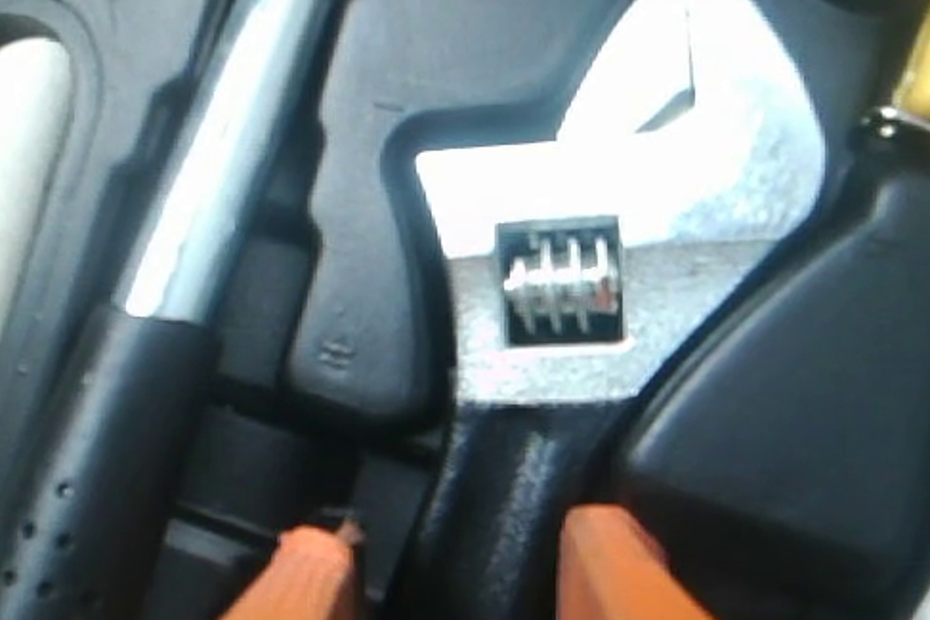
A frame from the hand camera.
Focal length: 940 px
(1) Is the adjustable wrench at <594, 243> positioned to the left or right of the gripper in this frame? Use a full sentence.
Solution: In this image, the adjustable wrench at <594, 243> sits on the gripper's right.
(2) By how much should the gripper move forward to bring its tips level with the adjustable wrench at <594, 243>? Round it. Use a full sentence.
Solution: Looking down the gripper's axis, the fingertips are behind the adjustable wrench at <594, 243> by 2 centimeters.
